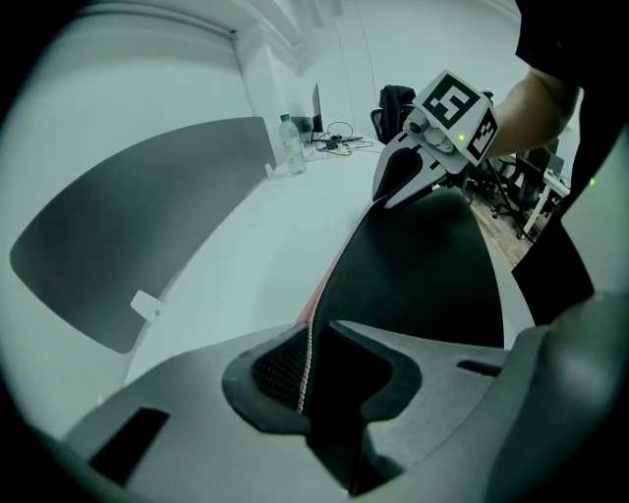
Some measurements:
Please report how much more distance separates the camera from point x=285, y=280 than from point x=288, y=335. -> About 117 millimetres
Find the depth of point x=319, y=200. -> About 347 millimetres
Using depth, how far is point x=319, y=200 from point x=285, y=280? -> About 224 millimetres
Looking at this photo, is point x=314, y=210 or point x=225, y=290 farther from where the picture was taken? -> Point x=314, y=210
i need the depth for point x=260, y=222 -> About 322 millimetres
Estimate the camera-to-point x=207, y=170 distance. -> About 294 millimetres
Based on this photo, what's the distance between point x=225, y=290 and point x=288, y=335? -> About 171 millimetres
